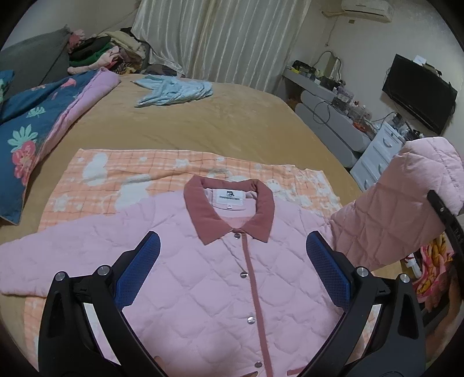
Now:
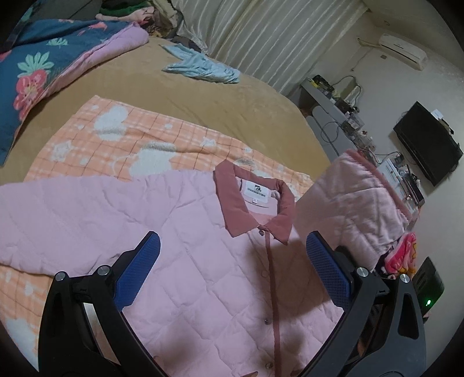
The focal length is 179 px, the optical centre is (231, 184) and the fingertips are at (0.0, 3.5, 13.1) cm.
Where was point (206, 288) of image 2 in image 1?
[184, 293]
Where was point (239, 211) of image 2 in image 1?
[209, 220]
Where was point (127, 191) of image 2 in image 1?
[111, 223]
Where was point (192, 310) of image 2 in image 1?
[171, 313]
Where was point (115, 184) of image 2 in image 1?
[102, 219]
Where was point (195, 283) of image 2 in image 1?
[172, 289]
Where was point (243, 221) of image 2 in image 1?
[215, 228]
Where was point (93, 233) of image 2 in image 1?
[88, 259]
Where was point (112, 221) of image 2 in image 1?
[101, 248]
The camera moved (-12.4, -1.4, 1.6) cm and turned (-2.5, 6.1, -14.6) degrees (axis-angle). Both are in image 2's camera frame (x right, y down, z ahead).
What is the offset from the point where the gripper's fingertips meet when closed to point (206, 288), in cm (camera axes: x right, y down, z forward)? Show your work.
In image 1: (184, 293)
Lens distortion: too large to triangulate
Depth ≈ 25.3 cm
Right of the camera ≈ -4.0 cm
Down from the camera ≈ 16.8 cm
From the fingertips = (right, down, depth) − fingertips = (-4.0, 16.8, 25.3) − (0.0, 3.5, 13.1) = (-4.0, 13.3, 12.2) cm
If I closed now, would that point be between the fingertips? no
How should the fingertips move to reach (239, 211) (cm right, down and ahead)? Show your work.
In image 1: (209, 220)
Lens distortion: small
Corrected for the turn = (209, 220) rotated by (2.5, -6.1, 14.6) degrees = (182, 203)
Disparity in x = 182 − 239 = -57 px
Pixels from centre = 182 − 231 = -49 px
Depth = (focal length × move right − pixels from centre × move ahead) / disparity = (179 × (-12.4) − (-49) × 1.6) / (-57) = (-2219.6 − (-78.4)) / (-57) = -2141.2 / (-57) = 37.6 cm
Right of the camera = (x − centre x) × depth / focal length = (239 − 231) × 37.6 / 179 = 1.7 cm
Down from the camera = (y − centre y) × depth / focal length = (211 − 184) × 37.6 / 179 = 5.7 cm
From the fingertips = (right, down, depth) − fingertips = (1.7, 5.7, 37.6) − (0.0, 3.5, 13.1) = (1.7, 2.2, 24.5) cm
If I closed now, would that point be between the fingertips? no
